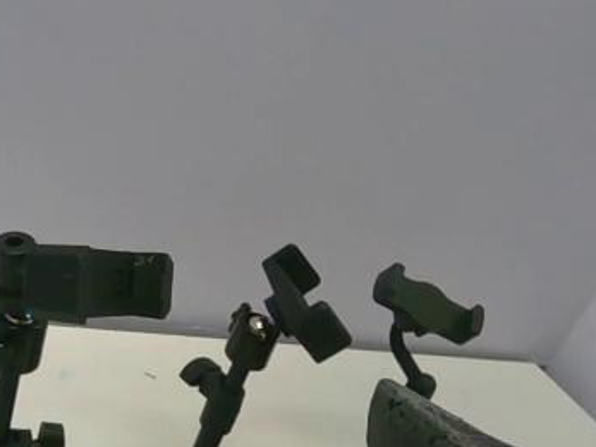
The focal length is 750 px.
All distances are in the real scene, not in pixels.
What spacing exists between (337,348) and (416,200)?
1.423 ft

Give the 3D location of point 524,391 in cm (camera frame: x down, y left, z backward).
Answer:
(20.8, -27.2, -95.4)

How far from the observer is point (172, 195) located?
708 mm

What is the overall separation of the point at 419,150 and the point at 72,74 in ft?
1.192

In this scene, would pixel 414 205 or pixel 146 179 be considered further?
pixel 414 205

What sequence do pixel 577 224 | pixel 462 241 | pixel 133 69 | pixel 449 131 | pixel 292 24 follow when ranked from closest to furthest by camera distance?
pixel 133 69 < pixel 292 24 < pixel 449 131 < pixel 462 241 < pixel 577 224

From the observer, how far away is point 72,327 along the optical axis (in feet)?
2.336

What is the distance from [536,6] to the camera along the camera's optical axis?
2.540 feet

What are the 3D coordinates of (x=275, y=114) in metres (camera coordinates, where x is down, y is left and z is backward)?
(-0.100, 0.025, -0.714)

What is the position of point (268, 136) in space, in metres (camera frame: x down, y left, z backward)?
(-0.080, 0.031, -0.721)

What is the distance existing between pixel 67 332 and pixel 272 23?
1.125ft

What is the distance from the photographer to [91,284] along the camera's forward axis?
0.287 m

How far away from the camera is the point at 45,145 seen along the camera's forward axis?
0.632m

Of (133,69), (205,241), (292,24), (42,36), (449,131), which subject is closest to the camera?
(42,36)

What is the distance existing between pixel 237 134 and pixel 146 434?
286 mm

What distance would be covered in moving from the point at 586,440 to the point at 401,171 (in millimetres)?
389

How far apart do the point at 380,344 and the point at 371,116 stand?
0.988ft

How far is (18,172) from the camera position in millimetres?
634

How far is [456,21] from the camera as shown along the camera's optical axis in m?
0.745

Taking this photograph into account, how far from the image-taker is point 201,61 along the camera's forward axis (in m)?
0.657

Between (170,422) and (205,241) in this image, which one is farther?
(205,241)

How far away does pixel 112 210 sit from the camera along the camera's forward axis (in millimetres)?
690

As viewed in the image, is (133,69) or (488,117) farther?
(488,117)
